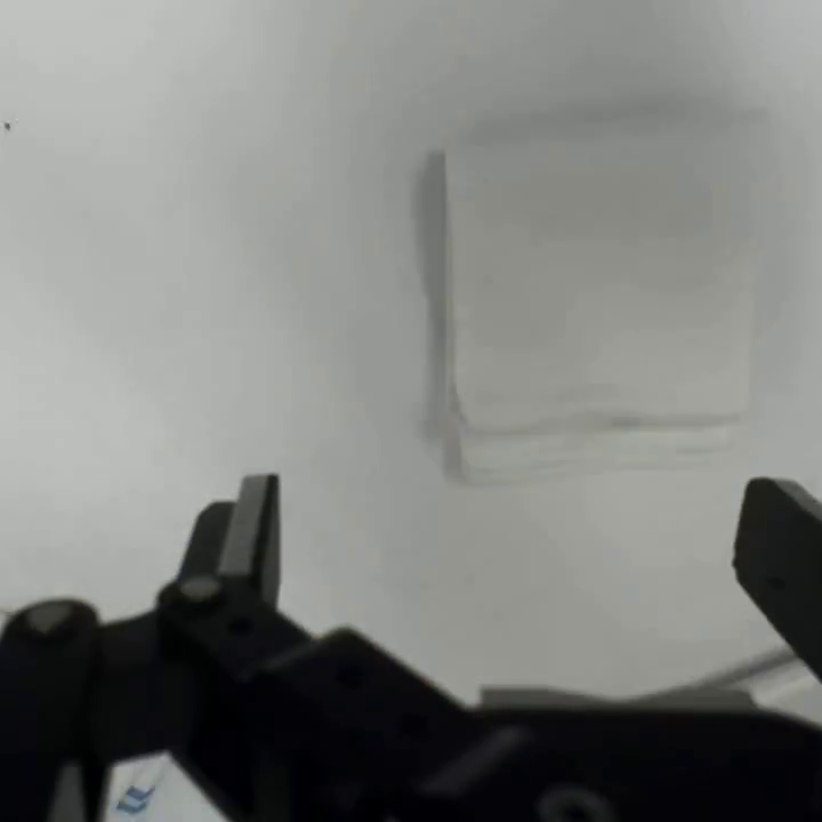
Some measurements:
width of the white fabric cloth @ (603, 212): 6.0 inches.
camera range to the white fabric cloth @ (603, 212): 16.2 inches.
